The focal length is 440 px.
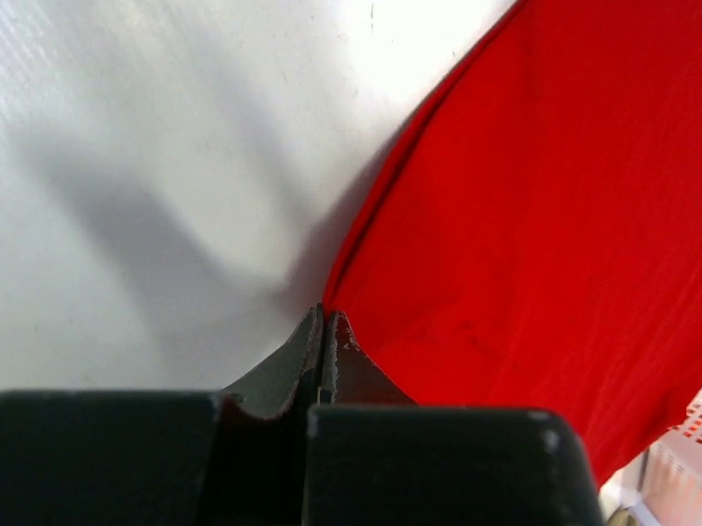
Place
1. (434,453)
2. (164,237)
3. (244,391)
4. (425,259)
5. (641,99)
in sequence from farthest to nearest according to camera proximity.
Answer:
(641,99), (425,259), (164,237), (244,391), (434,453)

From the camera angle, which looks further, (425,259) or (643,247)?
(643,247)

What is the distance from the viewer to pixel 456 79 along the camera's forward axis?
162 millimetres

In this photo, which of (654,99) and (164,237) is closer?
(164,237)

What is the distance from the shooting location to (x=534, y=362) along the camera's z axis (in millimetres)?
289

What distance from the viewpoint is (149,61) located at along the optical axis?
0.362 feet

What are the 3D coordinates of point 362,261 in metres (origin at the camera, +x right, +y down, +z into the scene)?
(0.004, 0.000, 0.174)

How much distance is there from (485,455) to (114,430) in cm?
2.7

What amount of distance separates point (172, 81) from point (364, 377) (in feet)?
0.298

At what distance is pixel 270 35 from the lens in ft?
0.402

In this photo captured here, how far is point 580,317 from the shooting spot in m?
0.296

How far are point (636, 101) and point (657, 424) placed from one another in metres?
0.451

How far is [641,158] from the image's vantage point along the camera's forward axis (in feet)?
0.796

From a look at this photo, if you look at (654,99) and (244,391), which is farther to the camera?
(654,99)

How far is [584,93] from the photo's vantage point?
19.8 cm

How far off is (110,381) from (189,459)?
133 mm

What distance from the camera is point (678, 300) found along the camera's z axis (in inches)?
14.03

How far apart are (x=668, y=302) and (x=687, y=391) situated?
0.736 ft

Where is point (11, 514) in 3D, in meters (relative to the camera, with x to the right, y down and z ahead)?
(-0.022, 0.017, 0.028)

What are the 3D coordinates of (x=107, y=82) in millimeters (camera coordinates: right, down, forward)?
(-60, -45, 108)

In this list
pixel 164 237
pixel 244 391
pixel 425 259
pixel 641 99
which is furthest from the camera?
pixel 641 99

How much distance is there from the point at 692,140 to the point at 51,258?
1.043 ft

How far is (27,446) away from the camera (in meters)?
0.031
